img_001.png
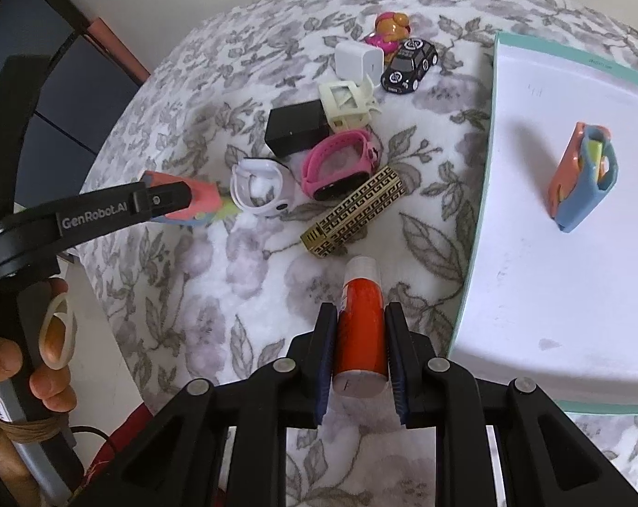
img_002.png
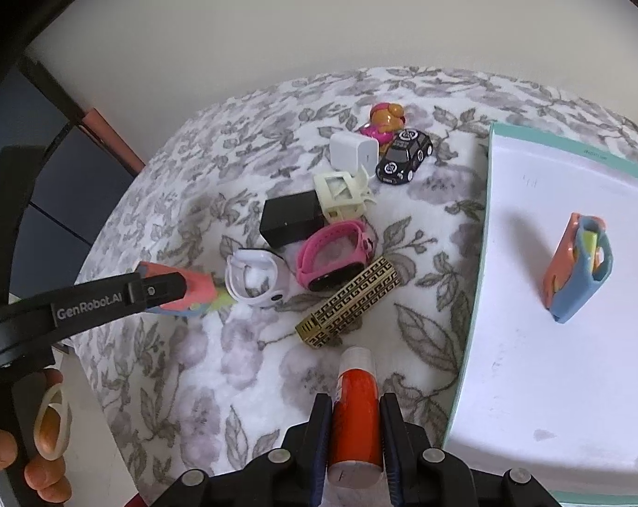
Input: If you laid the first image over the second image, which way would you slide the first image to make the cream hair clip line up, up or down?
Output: down
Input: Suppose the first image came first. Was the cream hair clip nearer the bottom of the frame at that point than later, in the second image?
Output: no
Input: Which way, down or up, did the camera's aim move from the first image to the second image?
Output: up
